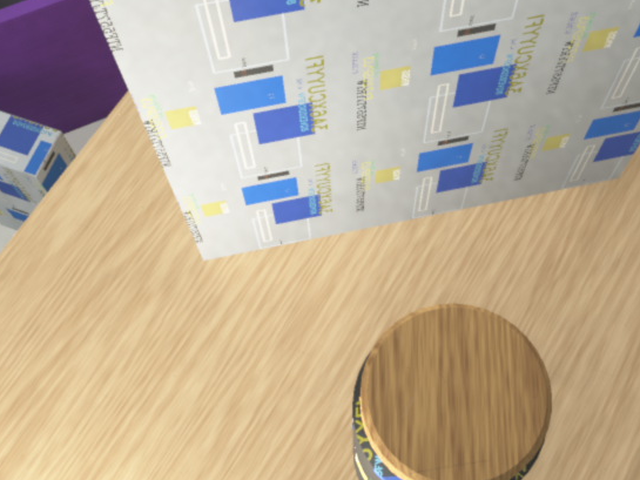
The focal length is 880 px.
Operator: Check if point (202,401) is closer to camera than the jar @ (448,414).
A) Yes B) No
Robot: B
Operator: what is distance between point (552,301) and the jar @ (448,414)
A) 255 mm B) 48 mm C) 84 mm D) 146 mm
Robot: D
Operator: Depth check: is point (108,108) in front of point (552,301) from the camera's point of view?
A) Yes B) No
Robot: B
